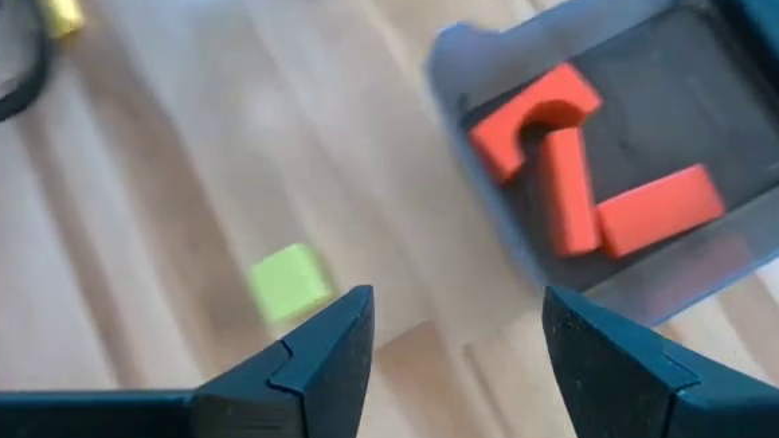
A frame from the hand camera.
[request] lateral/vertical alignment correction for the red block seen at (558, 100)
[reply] Right: 5.7 cm and up: 3.9 cm
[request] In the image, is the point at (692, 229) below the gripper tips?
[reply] No
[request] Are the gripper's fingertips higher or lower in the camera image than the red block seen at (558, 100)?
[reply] Lower
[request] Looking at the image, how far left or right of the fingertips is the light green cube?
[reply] Left: 7.6 cm
